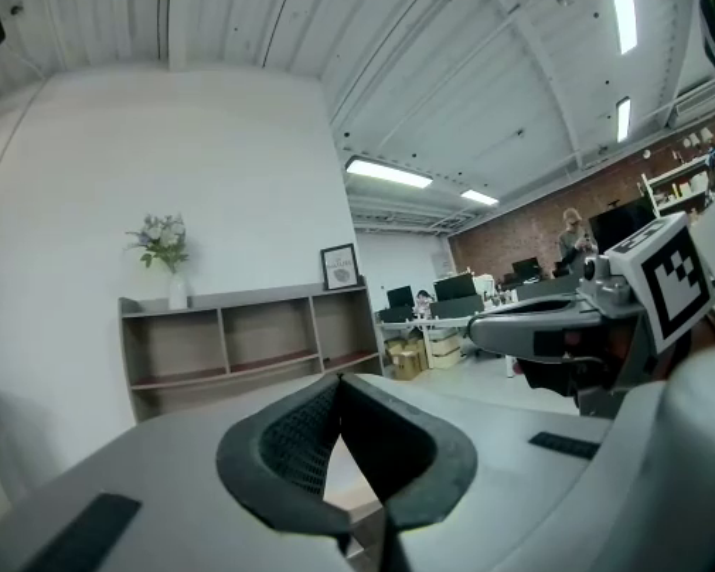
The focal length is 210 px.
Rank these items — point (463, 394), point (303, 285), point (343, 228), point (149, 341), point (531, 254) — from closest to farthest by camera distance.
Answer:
point (149, 341), point (303, 285), point (343, 228), point (463, 394), point (531, 254)

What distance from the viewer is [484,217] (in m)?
5.379

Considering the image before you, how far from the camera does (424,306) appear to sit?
3788 mm

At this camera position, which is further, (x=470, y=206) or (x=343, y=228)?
(x=470, y=206)

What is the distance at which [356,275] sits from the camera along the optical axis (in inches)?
37.09

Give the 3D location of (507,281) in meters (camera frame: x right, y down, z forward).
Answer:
(3.452, -0.077, 4.440)

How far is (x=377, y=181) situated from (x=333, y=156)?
89.70 inches

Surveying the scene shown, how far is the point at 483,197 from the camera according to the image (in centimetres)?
377.3

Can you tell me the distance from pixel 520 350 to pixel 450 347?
150.05 inches

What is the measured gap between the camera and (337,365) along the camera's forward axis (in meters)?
0.791

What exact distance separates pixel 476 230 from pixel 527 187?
1.855m

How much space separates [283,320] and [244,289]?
0.203 metres

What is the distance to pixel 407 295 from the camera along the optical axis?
3964 millimetres

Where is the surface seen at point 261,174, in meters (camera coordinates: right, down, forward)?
(-0.455, -0.532, 0.882)

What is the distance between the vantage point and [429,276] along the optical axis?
5.580 metres

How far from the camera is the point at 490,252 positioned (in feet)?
18.339

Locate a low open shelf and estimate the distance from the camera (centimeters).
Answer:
[238, 341], 72.5 centimeters

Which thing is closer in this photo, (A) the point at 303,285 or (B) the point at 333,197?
(A) the point at 303,285
